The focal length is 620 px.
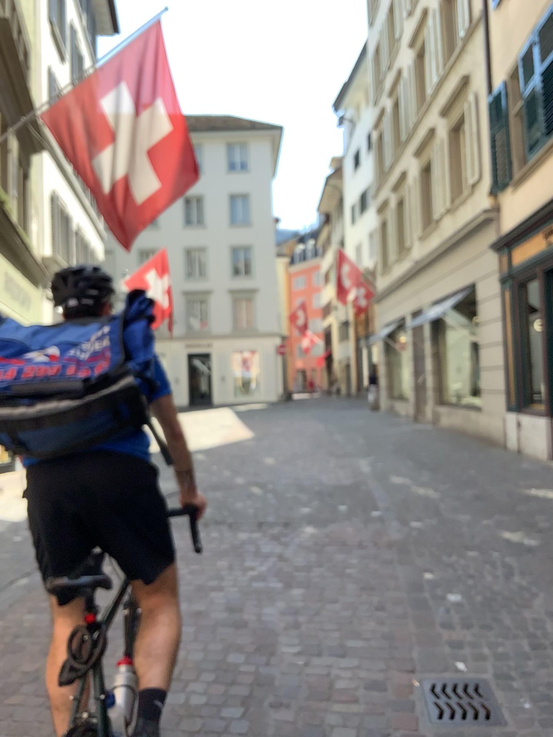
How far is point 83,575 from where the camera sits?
162cm

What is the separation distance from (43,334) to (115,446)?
45 centimetres

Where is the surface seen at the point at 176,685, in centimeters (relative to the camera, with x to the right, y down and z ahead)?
(-47, 148, 289)

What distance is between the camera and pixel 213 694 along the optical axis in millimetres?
2814

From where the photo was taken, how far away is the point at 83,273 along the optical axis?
7.18 feet

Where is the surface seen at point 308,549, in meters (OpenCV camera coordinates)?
(0.24, 1.43, 4.84)

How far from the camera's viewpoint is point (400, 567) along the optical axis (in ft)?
14.5

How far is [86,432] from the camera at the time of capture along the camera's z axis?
63.7 inches

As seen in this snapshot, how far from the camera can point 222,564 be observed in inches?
180

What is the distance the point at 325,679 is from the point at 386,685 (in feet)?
0.92

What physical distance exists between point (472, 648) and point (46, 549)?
7.92ft

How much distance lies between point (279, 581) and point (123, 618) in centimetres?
269

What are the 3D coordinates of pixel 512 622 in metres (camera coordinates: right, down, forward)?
(1.32, 1.44, 3.50)

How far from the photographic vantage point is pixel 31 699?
283 cm

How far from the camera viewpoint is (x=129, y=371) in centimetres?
175

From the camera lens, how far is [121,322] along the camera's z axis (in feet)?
5.88
